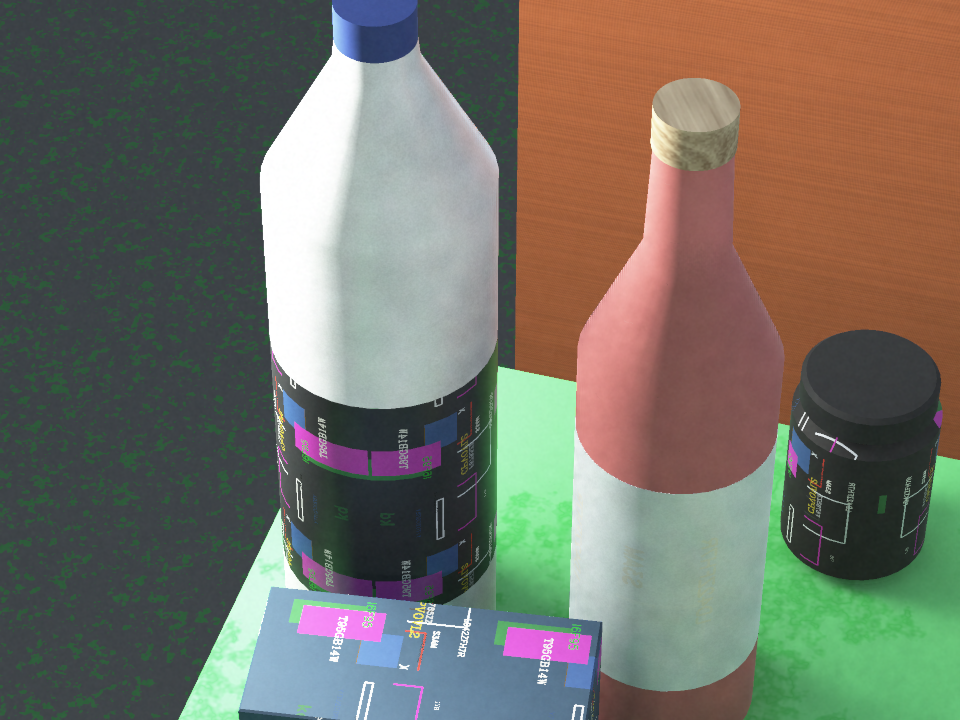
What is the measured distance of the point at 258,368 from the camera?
2.589 meters

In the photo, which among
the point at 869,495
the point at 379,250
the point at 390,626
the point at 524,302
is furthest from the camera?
the point at 524,302

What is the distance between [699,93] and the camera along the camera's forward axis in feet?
3.384

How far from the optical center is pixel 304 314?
1108 millimetres

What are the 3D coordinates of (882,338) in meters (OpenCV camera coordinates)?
(0.166, -0.009, 1.243)

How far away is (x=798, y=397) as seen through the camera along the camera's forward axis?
1.242 meters

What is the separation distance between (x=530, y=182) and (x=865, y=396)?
20.08 inches

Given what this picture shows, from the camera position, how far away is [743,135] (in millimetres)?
1631

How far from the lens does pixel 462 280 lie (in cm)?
110.0

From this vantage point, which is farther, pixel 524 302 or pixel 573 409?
pixel 524 302

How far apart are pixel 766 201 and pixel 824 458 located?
0.449 m

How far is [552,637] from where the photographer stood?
114.6cm

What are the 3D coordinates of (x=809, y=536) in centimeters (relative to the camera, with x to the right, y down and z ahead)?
(13.8, 7.4, 126.1)

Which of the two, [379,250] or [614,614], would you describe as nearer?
[379,250]

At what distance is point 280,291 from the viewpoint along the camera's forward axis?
1114 mm

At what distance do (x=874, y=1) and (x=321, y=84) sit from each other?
1.798ft

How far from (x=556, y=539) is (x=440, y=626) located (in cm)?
15.1
